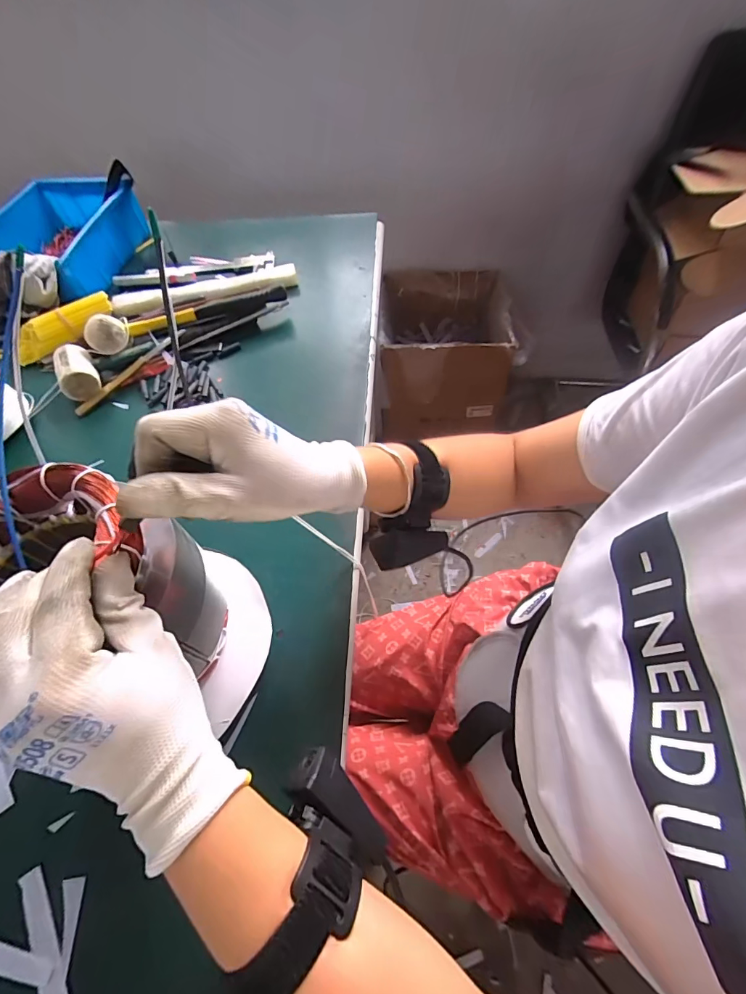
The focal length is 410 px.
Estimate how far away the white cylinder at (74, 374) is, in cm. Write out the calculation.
Edges: (62, 345), (89, 400)
Physical size ≈ 8.4 cm
Size in pixels = √((89 − 62)² + (400 − 345)²) = 61 px
Depth = focal length × physical size / size in pixels = 410 × 8.4 / 61 = 56.5 cm
